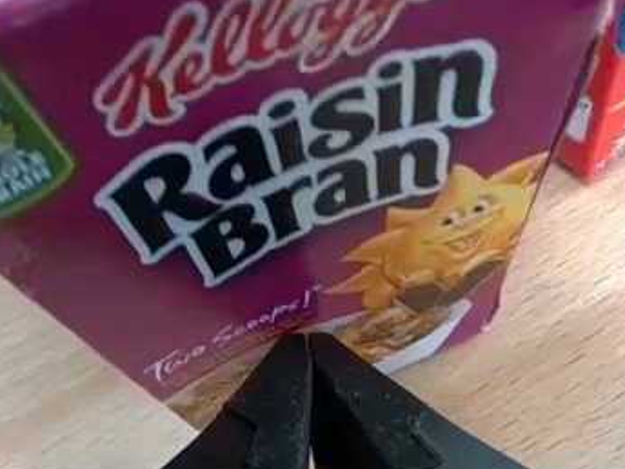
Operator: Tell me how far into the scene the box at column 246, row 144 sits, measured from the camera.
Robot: 0.068 m.
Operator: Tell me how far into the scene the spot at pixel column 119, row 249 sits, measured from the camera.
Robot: 0.073 m.
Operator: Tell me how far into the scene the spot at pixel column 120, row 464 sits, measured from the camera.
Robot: 0.148 m.
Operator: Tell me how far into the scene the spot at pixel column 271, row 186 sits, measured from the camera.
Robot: 0.075 m.
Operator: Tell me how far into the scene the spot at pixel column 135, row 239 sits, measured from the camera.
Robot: 0.072 m.
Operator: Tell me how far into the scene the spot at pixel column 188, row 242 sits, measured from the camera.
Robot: 0.077 m.
